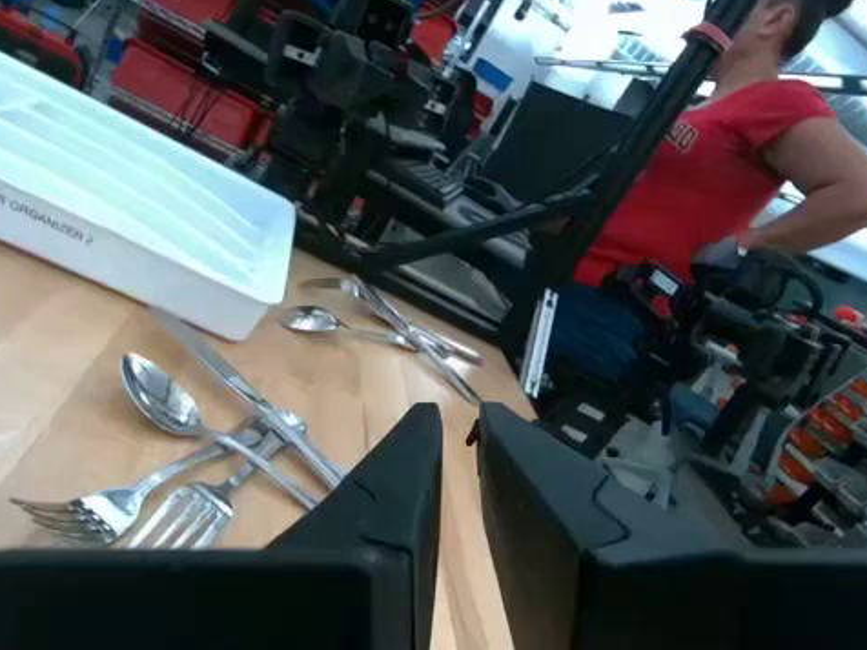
**left or right to line up w/ the fork at (93, 519)?**
Left

**How far above or below the gripper's pointing line does the fork at (93, 519) sit in the in-hand camera? Round it.**
11 centimeters down

**how far till the fingertips are even with the fork at (93, 519)
Round it.**
Roughly 12 centimeters

